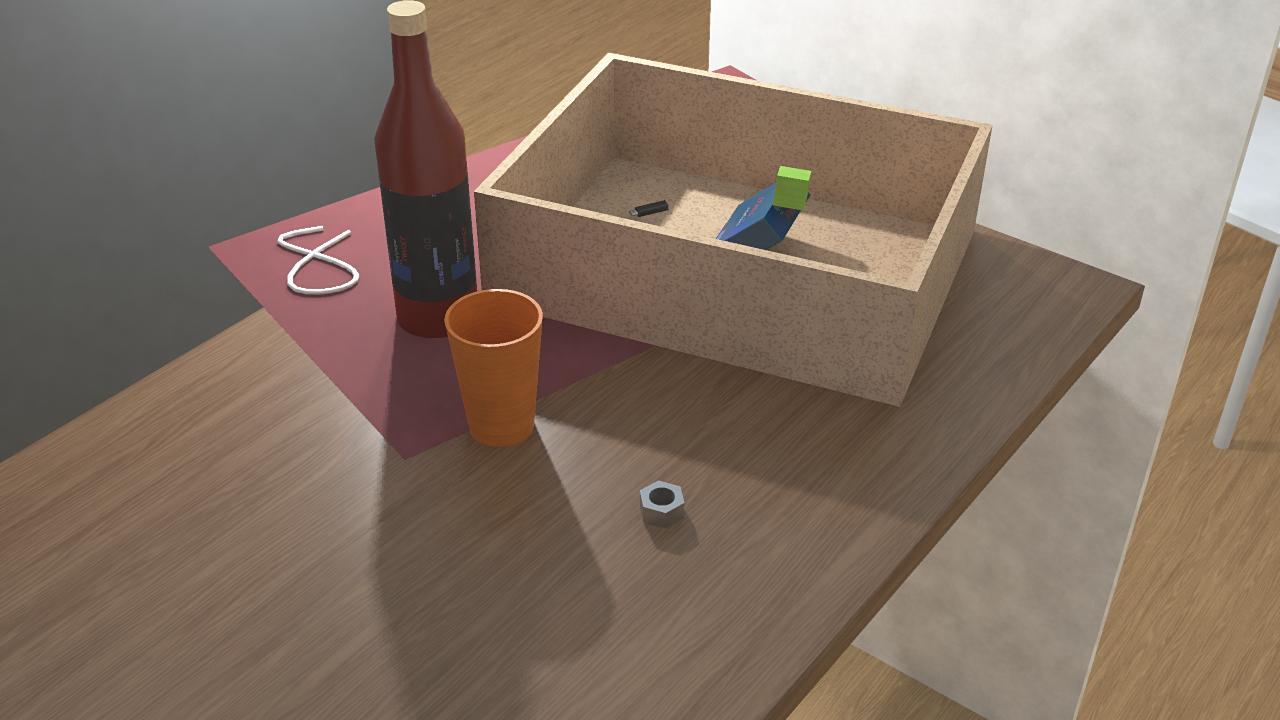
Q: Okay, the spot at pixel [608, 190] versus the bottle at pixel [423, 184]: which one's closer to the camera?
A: The bottle at pixel [423, 184].
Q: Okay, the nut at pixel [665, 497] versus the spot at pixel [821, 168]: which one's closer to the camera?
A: The nut at pixel [665, 497].
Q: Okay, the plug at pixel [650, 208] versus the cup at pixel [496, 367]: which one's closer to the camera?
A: The cup.
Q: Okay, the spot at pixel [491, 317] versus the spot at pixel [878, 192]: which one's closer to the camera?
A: The spot at pixel [491, 317].
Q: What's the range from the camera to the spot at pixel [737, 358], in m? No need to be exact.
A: 1.3 m.
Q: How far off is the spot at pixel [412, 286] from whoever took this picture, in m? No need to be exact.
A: 1.3 m.
